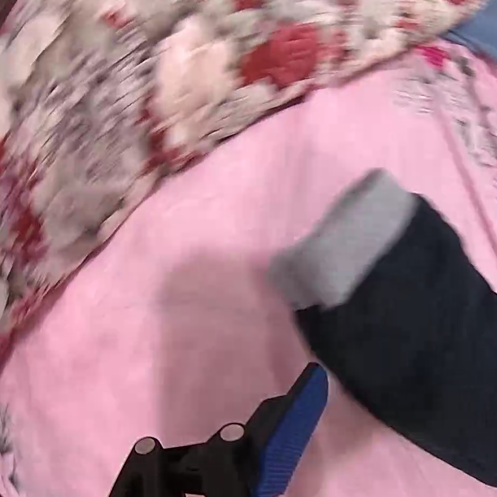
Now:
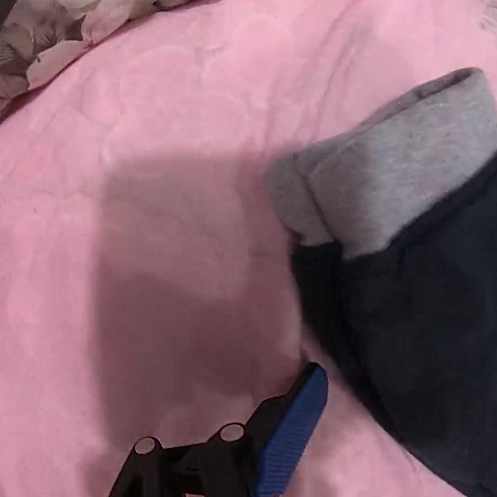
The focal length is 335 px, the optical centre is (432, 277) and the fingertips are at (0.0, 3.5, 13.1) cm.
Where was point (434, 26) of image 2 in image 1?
[360, 122]
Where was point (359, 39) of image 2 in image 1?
[305, 159]
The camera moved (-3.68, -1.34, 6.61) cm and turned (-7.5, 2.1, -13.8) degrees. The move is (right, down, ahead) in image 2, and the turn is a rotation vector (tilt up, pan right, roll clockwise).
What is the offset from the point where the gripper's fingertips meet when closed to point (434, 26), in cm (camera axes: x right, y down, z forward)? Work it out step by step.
Same point in image 1: (360, 122)
Lens distortion: too large to triangulate
Depth ≈ 18.3 cm
Right of the camera ≈ 0.1 cm
Down from the camera ≈ -17.4 cm
Offset = (right, down, depth) - fingertips = (0.1, -17.4, 18.3) - (0.0, 3.5, 13.1) = (0.1, -20.9, 5.2) cm
If I closed now, would that point be between the fingertips? no
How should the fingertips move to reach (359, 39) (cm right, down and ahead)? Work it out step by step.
Same point in image 1: (305, 159)
Lens distortion: large, but it has little effect on this depth
Corrected for the turn = (305, 159) rotated by (7.5, -2.1, 13.8) degrees = (322, 74)
Parallax in x = 322 - 359 = -37 px
Pixels from centre = 322 - 432 = -110 px
Depth = (focal length × move right - pixels from centre × move ahead) / parallax = (335 × (-3.68) - (-110) × 6.61) / (-37) = (-1232.8 - (-727.1)) / (-37) = -505.7 / (-37) = 13.7 cm
Right of the camera ≈ -3.7 cm
Down from the camera ≈ -12.3 cm
Offset = (right, down, depth) - fingertips = (-3.7, -12.3, 13.7) - (0.0, 3.5, 13.1) = (-3.7, -15.8, 0.6) cm
If I closed now, would that point be between the fingertips? no
